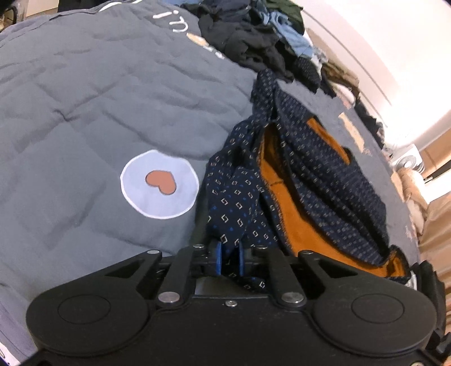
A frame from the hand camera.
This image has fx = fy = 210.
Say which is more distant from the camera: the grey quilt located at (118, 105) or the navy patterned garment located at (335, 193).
navy patterned garment
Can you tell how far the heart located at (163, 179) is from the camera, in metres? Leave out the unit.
0.174
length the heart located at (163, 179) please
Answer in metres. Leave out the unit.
0.027
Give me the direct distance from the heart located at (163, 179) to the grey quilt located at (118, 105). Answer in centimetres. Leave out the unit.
9.7
